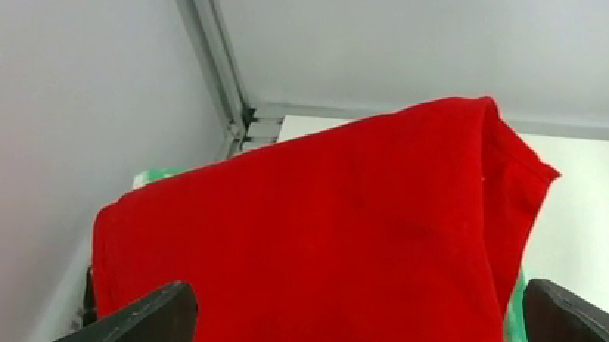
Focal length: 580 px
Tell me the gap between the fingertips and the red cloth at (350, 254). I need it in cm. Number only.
14.6

